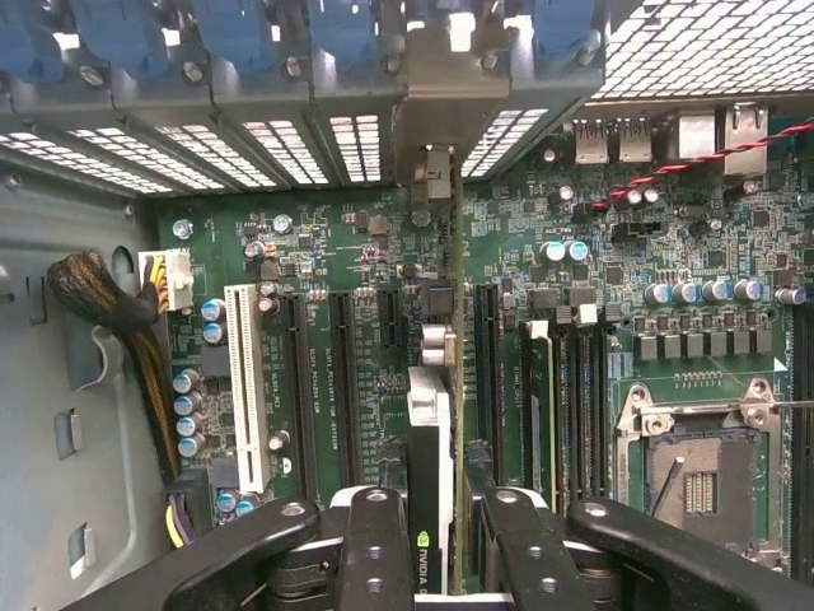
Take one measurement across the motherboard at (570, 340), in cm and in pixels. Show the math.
Physical span ≈ 27.0 cm
Edge pixels: (184, 310), (793, 358)
Span in the image = sqrt((793 - 184)^2 + (358 - 310)^2) = 611 px
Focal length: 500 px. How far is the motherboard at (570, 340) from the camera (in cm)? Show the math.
Distance from the camera = focal length * physical span / span in the image = 500 * 27.0 / 611 = 22.1 cm
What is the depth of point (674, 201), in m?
0.22
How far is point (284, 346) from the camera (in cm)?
21.4
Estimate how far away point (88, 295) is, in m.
0.14
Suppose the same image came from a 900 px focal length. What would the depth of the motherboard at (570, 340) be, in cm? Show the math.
Distance from the camera = focal length * physical span / span in the image = 900 * 27.0 / 611 = 39.8 cm
